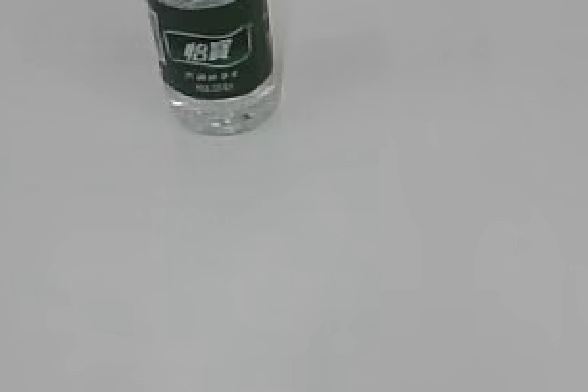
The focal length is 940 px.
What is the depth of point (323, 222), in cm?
47.5
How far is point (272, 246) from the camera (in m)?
0.46
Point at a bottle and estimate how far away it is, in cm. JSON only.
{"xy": [210, 29], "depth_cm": 46.3}
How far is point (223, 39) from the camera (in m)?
0.47
